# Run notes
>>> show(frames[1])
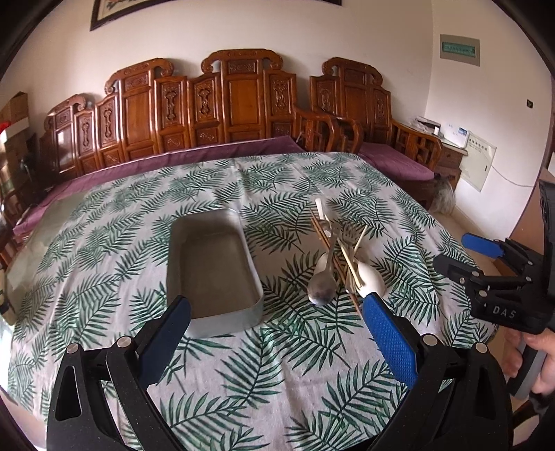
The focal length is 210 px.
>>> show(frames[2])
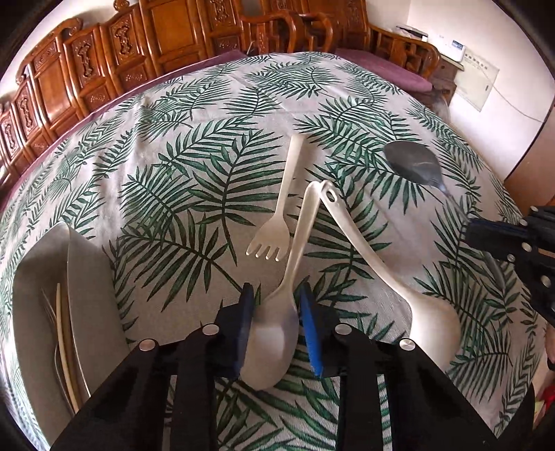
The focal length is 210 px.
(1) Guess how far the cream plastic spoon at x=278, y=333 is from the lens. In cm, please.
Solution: 10.7
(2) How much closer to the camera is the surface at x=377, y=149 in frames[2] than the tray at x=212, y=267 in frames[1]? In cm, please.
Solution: 13.8
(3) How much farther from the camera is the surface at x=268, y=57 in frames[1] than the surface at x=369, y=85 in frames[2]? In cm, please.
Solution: 70.8
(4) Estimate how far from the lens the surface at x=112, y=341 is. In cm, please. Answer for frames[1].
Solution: 21.7
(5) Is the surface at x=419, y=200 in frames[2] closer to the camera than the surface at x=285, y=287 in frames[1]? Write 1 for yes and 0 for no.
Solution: 1
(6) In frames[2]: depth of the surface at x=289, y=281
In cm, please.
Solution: 13.3
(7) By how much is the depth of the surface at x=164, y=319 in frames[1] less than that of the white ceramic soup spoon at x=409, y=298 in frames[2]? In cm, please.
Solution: 3.2
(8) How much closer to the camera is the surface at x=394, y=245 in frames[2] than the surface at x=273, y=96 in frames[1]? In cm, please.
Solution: 101.4
